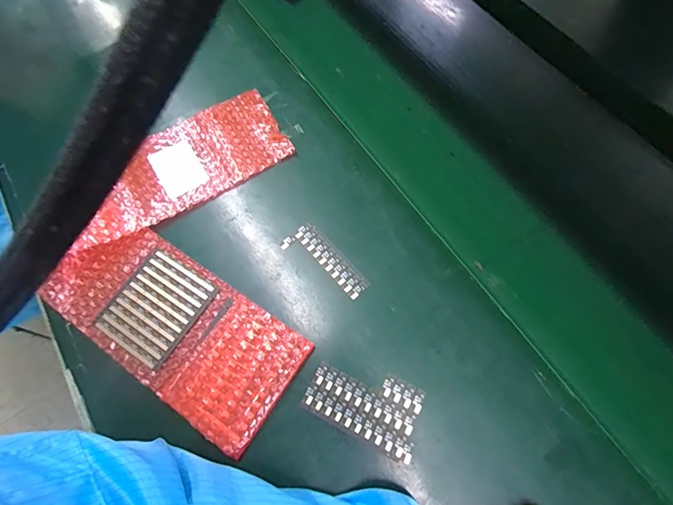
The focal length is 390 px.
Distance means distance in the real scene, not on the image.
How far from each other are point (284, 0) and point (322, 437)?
58.7 cm

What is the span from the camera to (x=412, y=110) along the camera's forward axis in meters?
0.497

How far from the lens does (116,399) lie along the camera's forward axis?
1.221 ft

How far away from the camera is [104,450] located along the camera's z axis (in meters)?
0.256

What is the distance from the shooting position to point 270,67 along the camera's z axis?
514 millimetres

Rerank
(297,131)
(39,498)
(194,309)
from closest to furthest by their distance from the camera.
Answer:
(39,498)
(194,309)
(297,131)

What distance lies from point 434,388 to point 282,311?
16.3cm

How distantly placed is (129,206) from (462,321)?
0.374 meters

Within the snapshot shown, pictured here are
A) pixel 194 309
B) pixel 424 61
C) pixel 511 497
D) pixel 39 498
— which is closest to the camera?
pixel 39 498

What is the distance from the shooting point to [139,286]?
1.336 feet

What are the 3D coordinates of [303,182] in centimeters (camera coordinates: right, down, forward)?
(-3.8, -8.1, 44.8)

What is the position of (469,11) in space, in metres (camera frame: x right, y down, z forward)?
(0.194, -0.352, 0.572)

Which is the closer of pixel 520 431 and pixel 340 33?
pixel 520 431

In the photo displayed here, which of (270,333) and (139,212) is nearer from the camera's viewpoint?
(270,333)

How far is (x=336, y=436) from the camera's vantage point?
350mm

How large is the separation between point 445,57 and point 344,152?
0.739 ft

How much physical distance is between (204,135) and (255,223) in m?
0.136

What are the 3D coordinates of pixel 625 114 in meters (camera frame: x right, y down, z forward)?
(0.409, -0.195, 0.554)

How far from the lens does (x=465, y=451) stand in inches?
13.52

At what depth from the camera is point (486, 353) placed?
0.371 m

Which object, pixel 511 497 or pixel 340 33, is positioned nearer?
pixel 511 497

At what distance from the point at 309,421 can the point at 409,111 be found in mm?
381

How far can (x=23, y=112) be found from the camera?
0.537 metres
